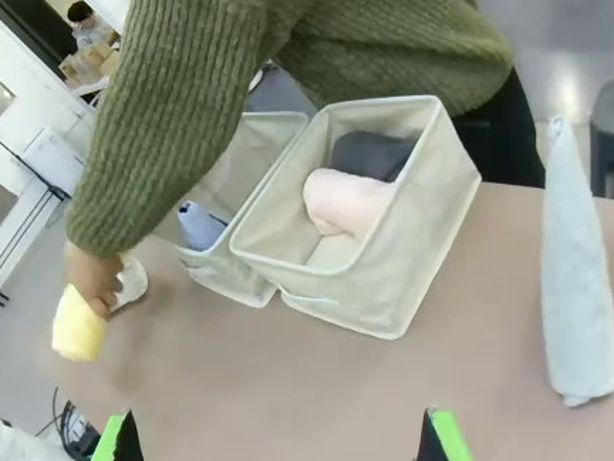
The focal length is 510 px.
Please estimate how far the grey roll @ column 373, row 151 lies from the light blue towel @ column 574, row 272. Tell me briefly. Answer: Roughly 36.3cm.
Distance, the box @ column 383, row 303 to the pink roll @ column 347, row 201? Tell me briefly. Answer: The distance is about 17.6cm.
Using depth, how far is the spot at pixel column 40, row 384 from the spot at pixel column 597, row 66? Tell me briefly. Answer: Approximately 333.3cm.
